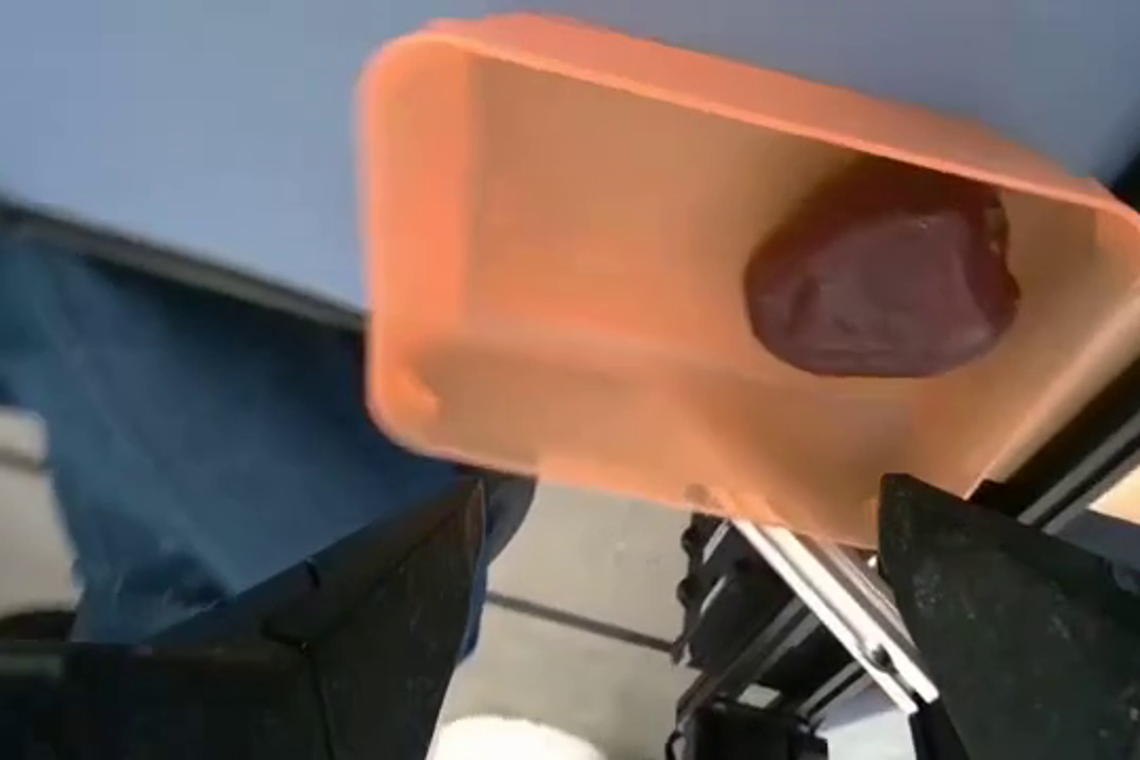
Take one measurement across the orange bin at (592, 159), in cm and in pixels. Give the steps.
True size ~ 20.4 cm
Edges: (363, 207), (1071, 361)
Size in the image = sqrt((1071 - 363)**2 + (361 - 207)**2) = 725 px
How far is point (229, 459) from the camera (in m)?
0.442
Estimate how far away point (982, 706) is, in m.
0.079
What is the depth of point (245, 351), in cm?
43.3
